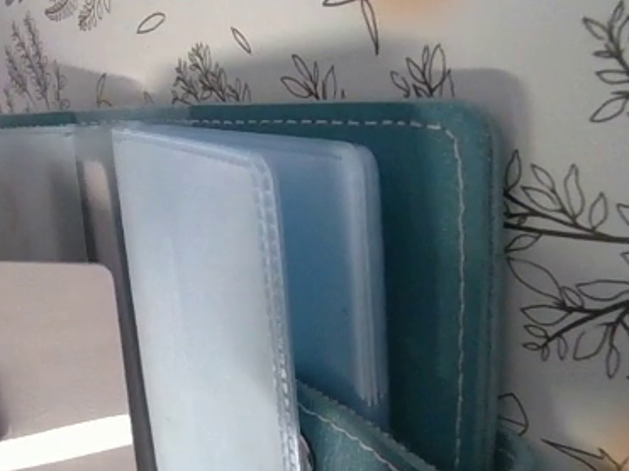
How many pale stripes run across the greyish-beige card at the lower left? There is one pale stripe across the card.
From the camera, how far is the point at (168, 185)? 4.5 inches.
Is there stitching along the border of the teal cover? Yes, light-coloured stitching
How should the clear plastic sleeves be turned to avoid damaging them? Gently, by their free edges
